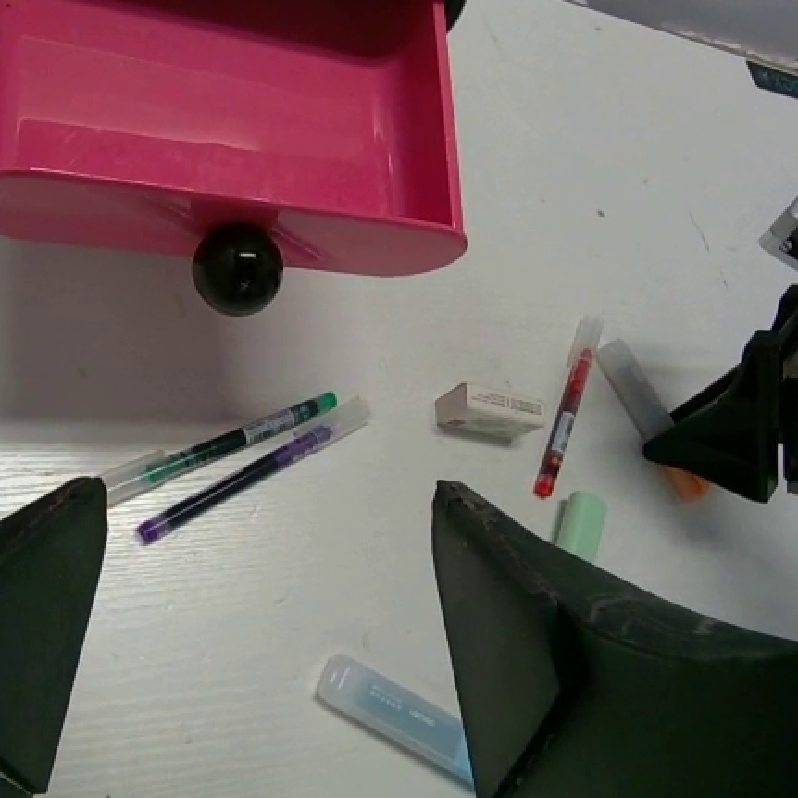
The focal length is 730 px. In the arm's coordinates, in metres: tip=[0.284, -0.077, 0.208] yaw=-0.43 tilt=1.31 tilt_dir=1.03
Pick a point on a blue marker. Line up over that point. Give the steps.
Blue marker: pixel (399, 710)
Spot straight below the gripper: (97, 613)
Gap right in the picture ≈ 0.143 m
Gap up in the picture ≈ -0.037 m
Picture right, in the arm's axes = (cos(yaw), sin(yaw)) = (cos(-0.43), sin(-0.43)) = (0.909, -0.417)
Picture up, in the arm's axes = (-sin(yaw), cos(yaw)) = (0.417, 0.909)
Move = gap right × picture right + gap up × picture up = 0.143 × (0.909, -0.417) + (-0.037) × (0.417, 0.909) = (0.115, -0.093) m
New position = tip + move = (0.284, -0.077) + (0.115, -0.093) = (0.399, -0.170) m
Length of the move = √(0.115² + (-0.093)²) = 0.148 m
Lined up to begin with (within 0.02 m)? 0.148 ≥ 0.02, so no
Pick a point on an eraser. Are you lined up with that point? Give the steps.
Eraser: pixel (491, 406)
Spot straight below the gripper: (97, 613)
Gap right in the picture ≈ 0.196 m
Gap up in the picture ≈ 0.120 m
Picture right, in the arm's axes = (cos(yaw), sin(yaw)) = (cos(-0.43), sin(-0.43)) = (0.909, -0.417)
Picture up, in the arm's axes = (-sin(yaw), cos(yaw)) = (0.417, 0.909)
Move = gap right × picture right + gap up × picture up = 0.196 × (0.909, -0.417) + 0.120 × (0.417, 0.909) = (0.228, 0.027) m
New position = tip + move = (0.284, -0.077) + (0.228, 0.027) = (0.512, -0.050) m
Length of the move = √(0.228² + 0.027²) = 0.230 m
Lined up (within 0.02 m)? 0.230 ≥ 0.02, so no
